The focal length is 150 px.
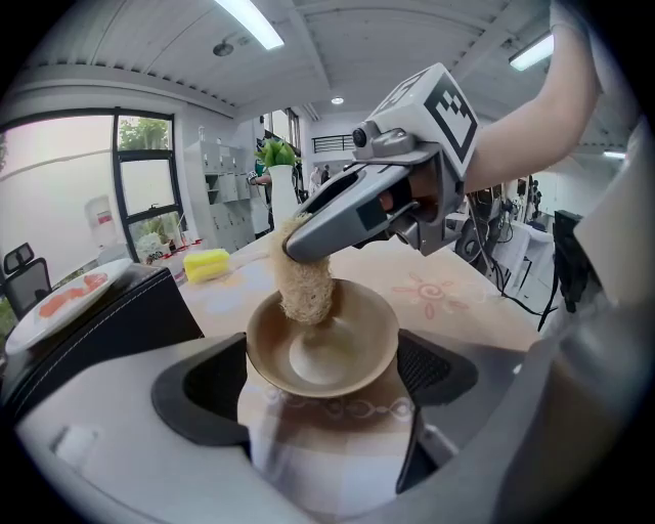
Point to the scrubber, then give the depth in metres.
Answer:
(305, 286), 0.130 metres

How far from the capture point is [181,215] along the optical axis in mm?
1910

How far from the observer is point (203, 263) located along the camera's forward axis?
25.1cm

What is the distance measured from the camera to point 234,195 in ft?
7.114

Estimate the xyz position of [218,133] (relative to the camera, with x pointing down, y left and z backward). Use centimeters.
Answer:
(-230.8, 192.0, -203.5)

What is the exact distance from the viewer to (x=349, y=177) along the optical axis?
0.452 feet

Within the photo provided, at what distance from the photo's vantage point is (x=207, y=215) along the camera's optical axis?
5.996 ft

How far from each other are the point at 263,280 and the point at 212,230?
2253 mm

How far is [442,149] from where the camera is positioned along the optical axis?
7.7cm

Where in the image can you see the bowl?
(343, 359)

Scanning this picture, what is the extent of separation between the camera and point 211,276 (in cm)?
26.8

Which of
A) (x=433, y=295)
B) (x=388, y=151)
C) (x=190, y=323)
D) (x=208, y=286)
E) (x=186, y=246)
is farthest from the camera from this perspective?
(x=186, y=246)

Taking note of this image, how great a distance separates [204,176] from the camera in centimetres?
161.2

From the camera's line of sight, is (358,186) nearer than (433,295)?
Yes

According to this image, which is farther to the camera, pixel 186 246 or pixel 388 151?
pixel 186 246

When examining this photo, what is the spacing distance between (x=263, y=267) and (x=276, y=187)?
0.285 metres

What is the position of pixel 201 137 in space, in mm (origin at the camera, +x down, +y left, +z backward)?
(-1651, 1657, -1432)

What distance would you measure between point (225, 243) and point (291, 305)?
2490 millimetres

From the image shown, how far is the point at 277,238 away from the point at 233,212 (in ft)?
8.728
